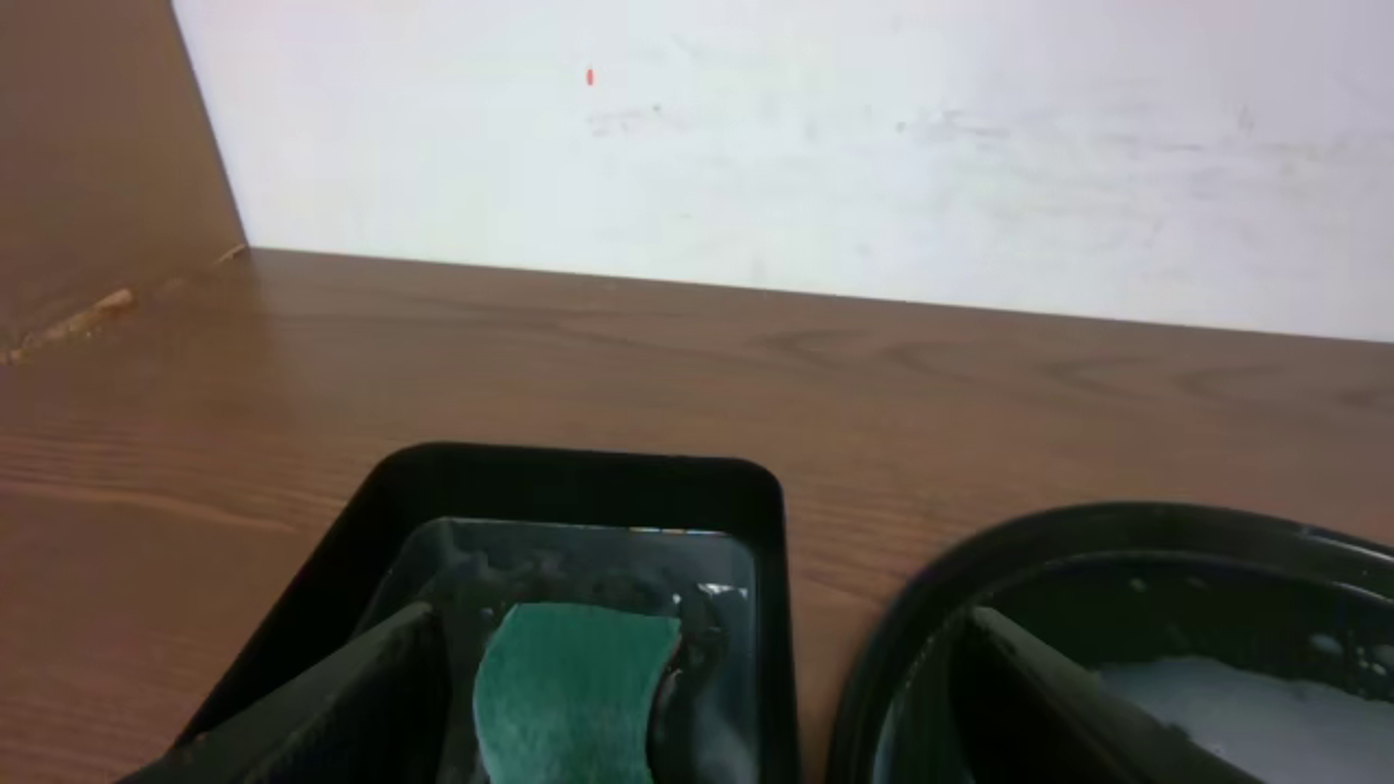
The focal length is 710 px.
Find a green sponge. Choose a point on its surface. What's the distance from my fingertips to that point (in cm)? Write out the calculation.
Where the fingertips would meet: at (695, 641), depth: about 9.5 cm
Green sponge: at (578, 656), depth: about 25.3 cm
Forward = object depth - fingertip depth = 25.3 - 9.5 = 15.8 cm
Right of the fingertips: about -4.3 cm
Down from the fingertips: about 6.1 cm
Straight-line distance = sqrt(forward^2 + right^2 + down^2) = sqrt(15.8^2 + (-4.3)^2 + 6.1^2) = 17.5 cm
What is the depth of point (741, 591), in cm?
32.2
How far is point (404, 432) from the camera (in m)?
0.43
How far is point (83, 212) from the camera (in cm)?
53.9
